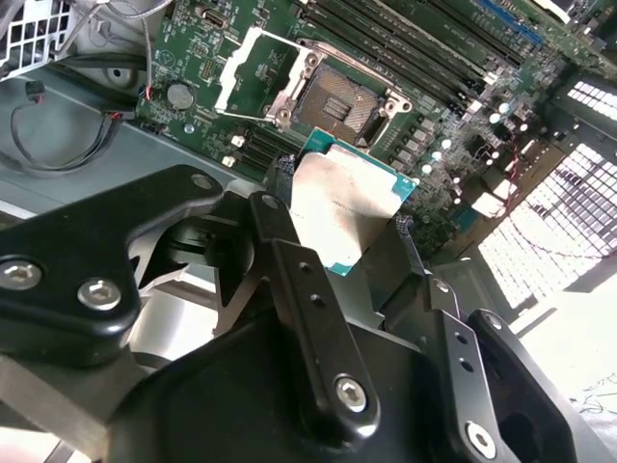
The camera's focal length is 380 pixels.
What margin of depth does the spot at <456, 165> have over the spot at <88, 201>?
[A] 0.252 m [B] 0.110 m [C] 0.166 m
A
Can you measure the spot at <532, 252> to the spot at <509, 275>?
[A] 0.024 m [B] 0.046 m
A
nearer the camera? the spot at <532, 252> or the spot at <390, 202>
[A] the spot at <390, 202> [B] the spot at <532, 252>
A
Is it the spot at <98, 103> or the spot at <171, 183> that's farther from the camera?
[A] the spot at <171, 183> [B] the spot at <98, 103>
B
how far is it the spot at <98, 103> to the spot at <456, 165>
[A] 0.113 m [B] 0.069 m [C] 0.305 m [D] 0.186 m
C
